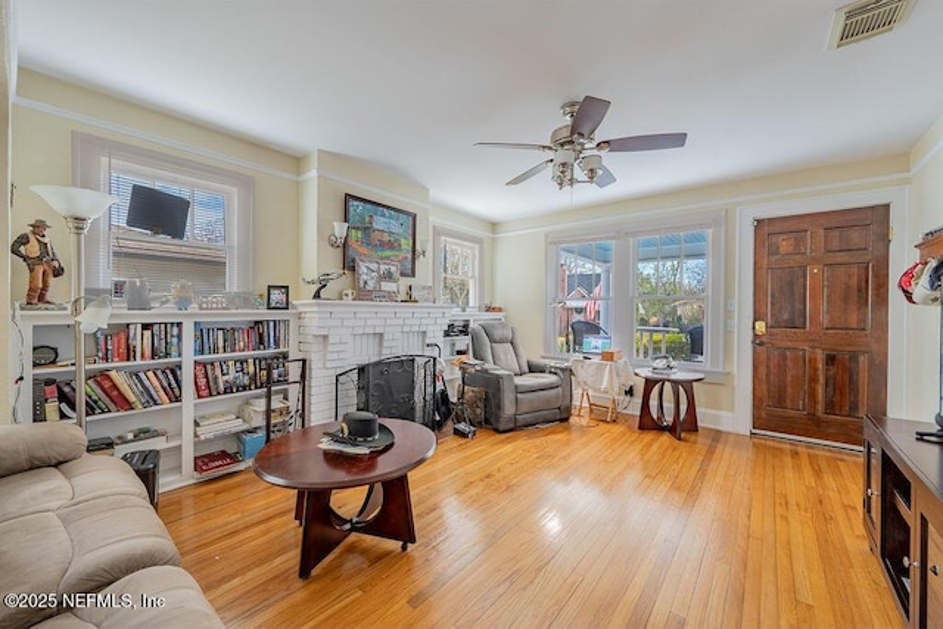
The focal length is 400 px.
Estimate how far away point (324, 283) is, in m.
3.243
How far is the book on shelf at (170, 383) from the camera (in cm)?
262.9
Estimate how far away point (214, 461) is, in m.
2.768
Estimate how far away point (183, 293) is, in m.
2.676
